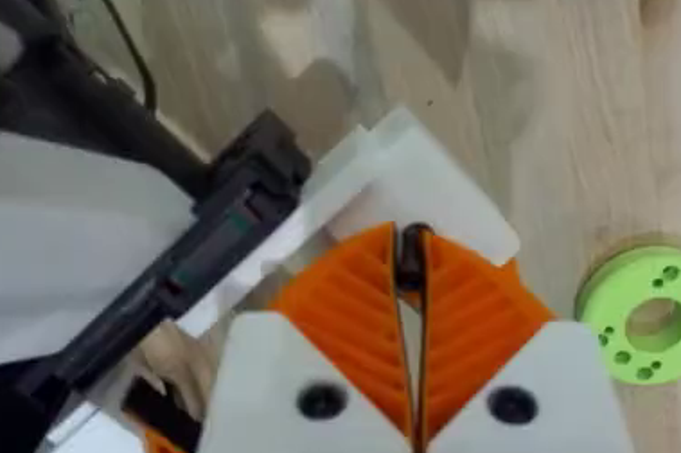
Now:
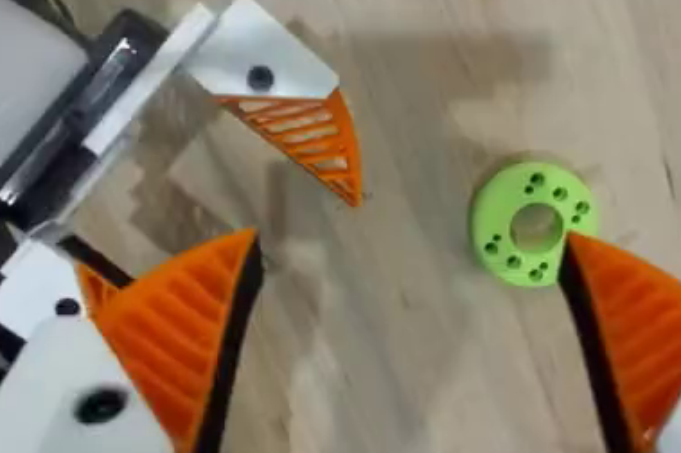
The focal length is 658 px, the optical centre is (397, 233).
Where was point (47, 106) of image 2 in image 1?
[134, 278]
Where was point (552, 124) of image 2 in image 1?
out of view
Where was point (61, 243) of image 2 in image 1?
[127, 404]
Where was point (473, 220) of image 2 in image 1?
[584, 306]
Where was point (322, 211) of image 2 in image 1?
hidden
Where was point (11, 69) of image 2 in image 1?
[90, 262]
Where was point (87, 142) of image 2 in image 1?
[179, 322]
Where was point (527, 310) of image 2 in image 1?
[622, 399]
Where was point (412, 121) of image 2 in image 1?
[531, 185]
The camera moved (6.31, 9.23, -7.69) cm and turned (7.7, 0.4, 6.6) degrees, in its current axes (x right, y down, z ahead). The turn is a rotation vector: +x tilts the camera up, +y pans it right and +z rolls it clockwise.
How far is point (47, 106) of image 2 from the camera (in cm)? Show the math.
In image 1: (134, 278)
Lens distortion: small
Without the rotation = (134, 278) rotated by (-7.7, -0.4, -6.6) degrees = (135, 400)
Parallax in y = 400 - 106 = 294 px
Pixels from centre = 400 - 233 = 167 px
Depth = (focal length × move down - pixels from centre × move ahead) / parallax = (658 × 9.23 - 167 × (-7.69)) / 294 = (6073.34 - (-1284.23)) / 294 = 7357.57 / 294 = 25.0 cm
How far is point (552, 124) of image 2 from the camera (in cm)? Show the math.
In image 1: out of view, so can't triangulate
Estimated depth ≈ 46.2 cm
